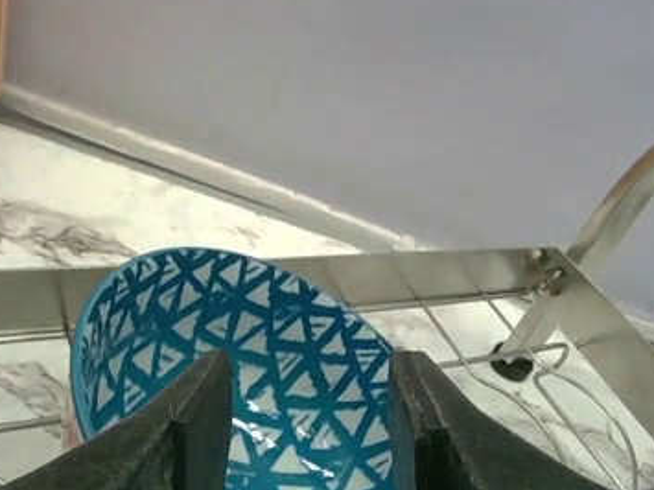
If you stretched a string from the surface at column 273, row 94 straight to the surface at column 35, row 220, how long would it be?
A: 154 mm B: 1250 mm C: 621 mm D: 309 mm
A: 154 mm
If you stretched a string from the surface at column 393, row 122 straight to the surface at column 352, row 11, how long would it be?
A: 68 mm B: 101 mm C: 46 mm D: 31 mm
A: 68 mm
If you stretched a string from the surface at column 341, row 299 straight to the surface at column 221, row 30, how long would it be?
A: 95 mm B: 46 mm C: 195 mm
C: 195 mm
